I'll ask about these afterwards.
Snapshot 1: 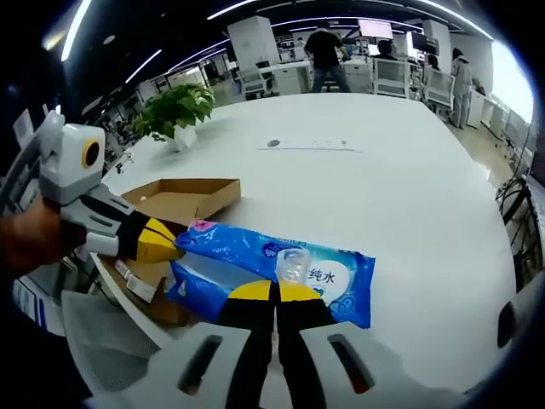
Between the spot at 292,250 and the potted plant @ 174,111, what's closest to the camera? The spot at 292,250
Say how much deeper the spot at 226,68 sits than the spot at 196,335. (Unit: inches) 165.6 inches
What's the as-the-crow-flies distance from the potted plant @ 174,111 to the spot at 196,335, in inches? 29.7 inches
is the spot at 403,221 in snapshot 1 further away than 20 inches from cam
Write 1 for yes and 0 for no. 0
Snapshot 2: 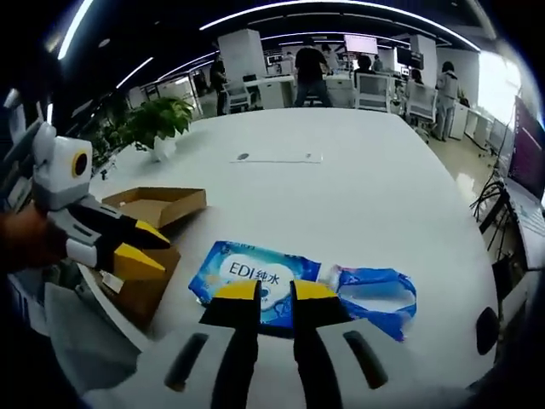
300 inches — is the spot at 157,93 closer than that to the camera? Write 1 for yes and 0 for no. 1
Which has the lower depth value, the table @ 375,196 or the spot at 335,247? The spot at 335,247
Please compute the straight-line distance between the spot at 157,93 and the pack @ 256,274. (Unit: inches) 271.2 inches
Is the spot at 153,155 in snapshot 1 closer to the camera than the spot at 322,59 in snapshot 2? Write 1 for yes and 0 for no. 1
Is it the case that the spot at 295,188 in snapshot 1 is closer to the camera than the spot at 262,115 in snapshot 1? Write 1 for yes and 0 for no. 1
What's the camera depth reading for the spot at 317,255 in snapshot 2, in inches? 11.0 inches
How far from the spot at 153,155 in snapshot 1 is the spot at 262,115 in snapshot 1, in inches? 26.6 inches
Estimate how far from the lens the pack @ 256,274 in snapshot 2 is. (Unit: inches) 9.3 inches
